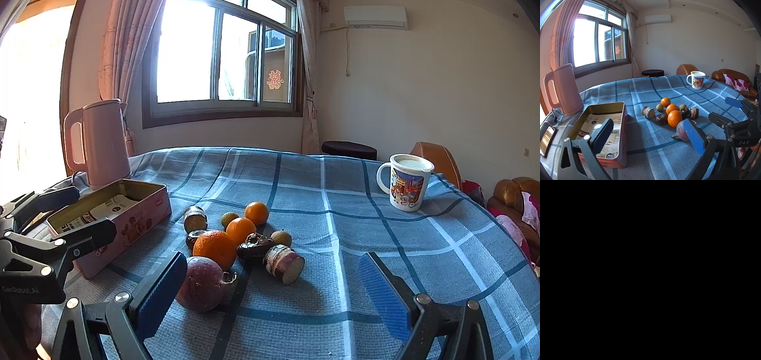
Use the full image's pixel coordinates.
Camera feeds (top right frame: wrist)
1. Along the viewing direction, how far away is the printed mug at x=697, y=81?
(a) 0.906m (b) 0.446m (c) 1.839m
(b)
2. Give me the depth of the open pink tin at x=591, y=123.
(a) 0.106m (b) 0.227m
(b)
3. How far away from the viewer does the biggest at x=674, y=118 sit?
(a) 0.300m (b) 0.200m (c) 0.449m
(b)
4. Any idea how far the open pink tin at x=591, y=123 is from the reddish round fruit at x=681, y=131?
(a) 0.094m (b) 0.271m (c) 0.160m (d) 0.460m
(b)
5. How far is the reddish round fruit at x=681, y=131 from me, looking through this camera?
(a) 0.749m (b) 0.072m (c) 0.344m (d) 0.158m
(d)
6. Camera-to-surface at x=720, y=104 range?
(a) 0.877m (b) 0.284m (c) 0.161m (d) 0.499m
(b)
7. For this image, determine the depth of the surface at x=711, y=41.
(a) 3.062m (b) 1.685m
(b)
